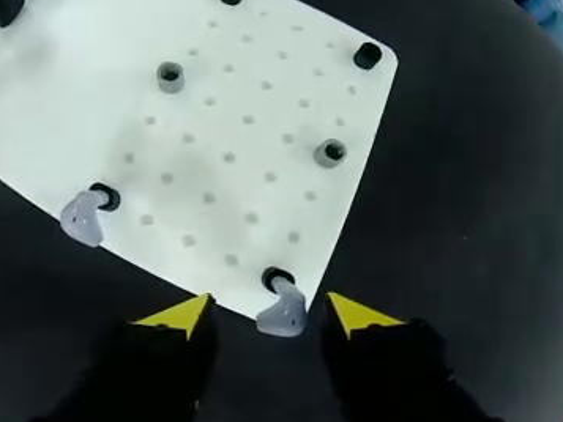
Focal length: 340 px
Checking: how far is the earbud seen at (x=283, y=312) from my camera right now? I need it in inches. Just the number. 4.4
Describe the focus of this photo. Slightly soft and blurry
From this vantage point, how far off is point (x=319, y=169)? I need it in inches. Just the number. 6.0
Now find how far point (x=55, y=134) is from the earbud seen at (x=283, y=312). I need it in inches. Just the number. 4.9
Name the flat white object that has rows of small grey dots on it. It is a white board with pegs on it.
Straight-line distance, point (x=90, y=118) to point (x=85, y=55)? I need it in inches. Just the number. 1.4
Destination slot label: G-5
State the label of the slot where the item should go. The item should go in slot G-5.
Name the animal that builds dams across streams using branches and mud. The beaver
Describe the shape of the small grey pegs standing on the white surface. They are short, round cylinders with a hole in the top.
